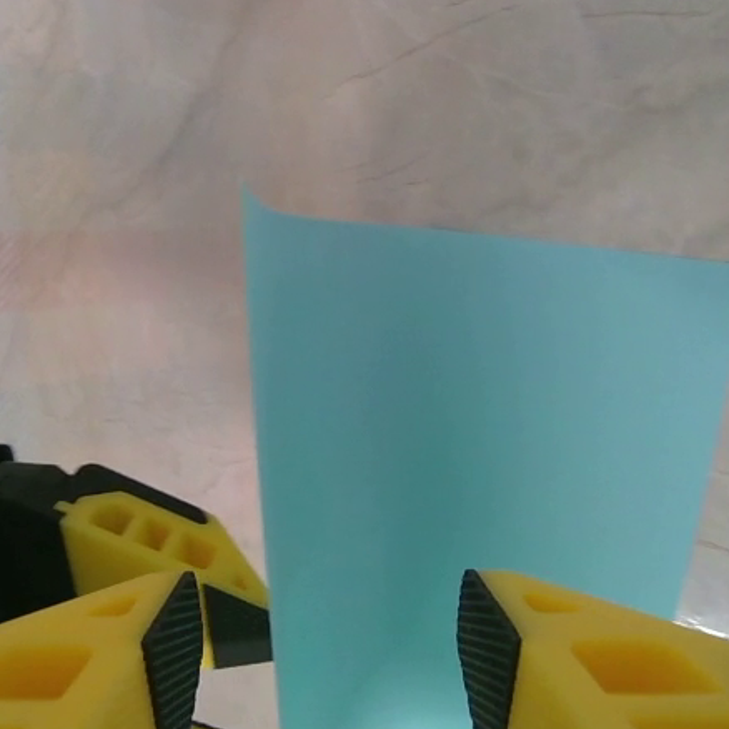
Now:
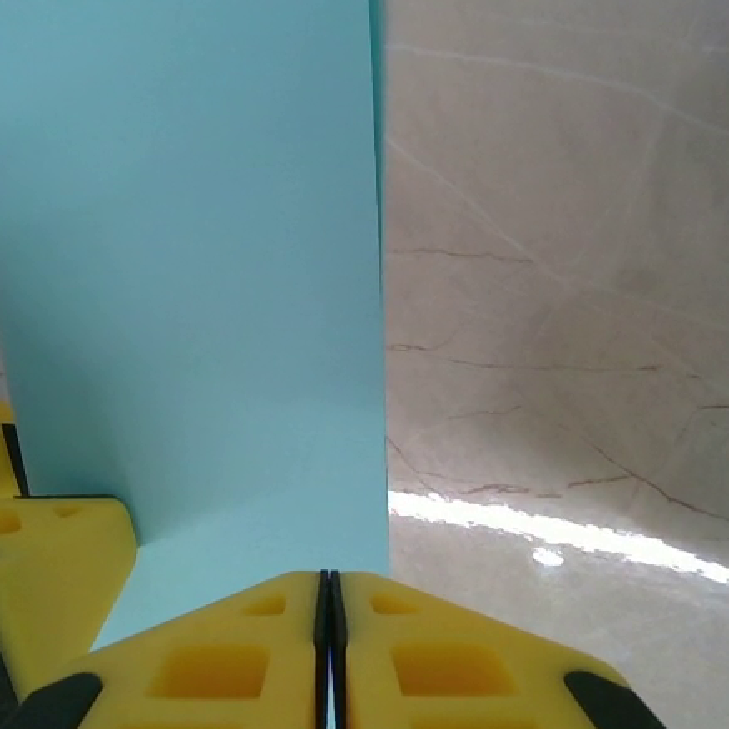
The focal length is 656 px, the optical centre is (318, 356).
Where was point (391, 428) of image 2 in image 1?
[686, 604]
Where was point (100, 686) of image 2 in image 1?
on the gripper
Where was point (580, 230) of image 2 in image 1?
out of view
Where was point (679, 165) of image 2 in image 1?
out of view
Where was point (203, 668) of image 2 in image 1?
on the gripper
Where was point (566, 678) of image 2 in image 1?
on the gripper
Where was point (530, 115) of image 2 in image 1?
out of view
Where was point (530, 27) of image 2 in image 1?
out of view
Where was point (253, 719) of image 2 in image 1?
on the gripper
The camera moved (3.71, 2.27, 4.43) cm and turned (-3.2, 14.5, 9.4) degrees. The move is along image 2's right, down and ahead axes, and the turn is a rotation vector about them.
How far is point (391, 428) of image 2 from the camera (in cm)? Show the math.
Match in image 1: (686, 604)
Lens distortion: small
Corrected for the turn = (686, 604) rotated by (3.2, -14.5, -9.4) degrees = (515, 497)
Parallax in x = 515 - 391 = 124 px
Pixels from centre = 515 - 318 = 197 px
Depth = (focal length · move right - pixels from centre · move ahead) / parallax = (656 · 3.71 - 197 · 4.43) / 124 = (2433.76 - 872.71) / 124 = 1561.05 / 124 = 12.6 cm
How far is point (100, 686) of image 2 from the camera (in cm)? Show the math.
Match in image 1: it moves with the camera, so can't triangulate
Estimated depth ≈ 6.2 cm
